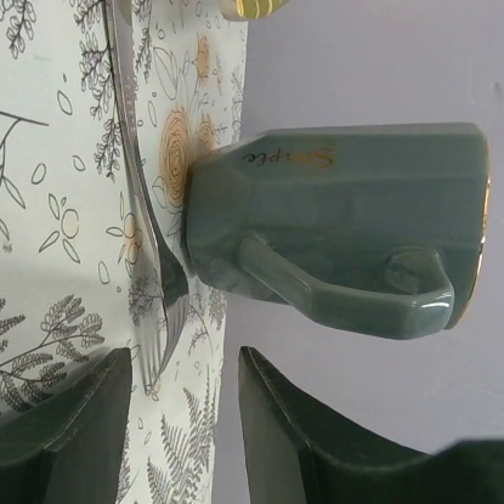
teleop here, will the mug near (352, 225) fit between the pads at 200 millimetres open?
Yes.
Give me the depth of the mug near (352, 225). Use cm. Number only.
17.1
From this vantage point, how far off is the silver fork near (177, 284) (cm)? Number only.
18.1
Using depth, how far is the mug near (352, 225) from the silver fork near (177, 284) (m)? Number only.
0.067
